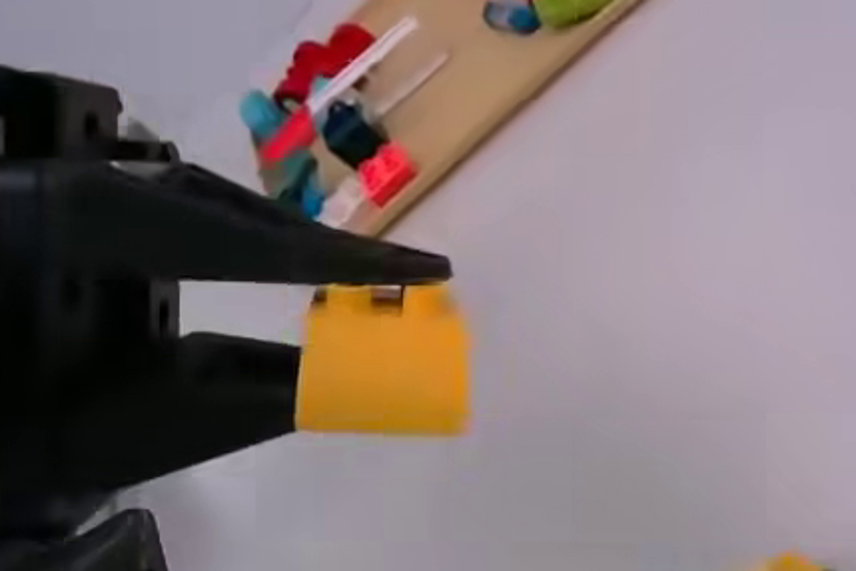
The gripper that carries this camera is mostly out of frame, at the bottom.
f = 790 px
Q: Along the gripper's pointing direction, how far is the fingertip plane from the yellow block at (384, 354) (inches)? A rough figure will do.
A: 2 inches
Q: Do you need to move left to be aligned with the yellow block at (384, 354)?
A) No
B) Yes
A: B) Yes
Q: Quick check: fingertips to the wooden tray at (495, 72), along the approach axis, how far?
A) 17 inches
B) 9 inches
C) 5 inches
A: A) 17 inches
Q: Should you shift left or right to be lined up with the wooden tray at (495, 72)?
A) left
B) right
A: A) left
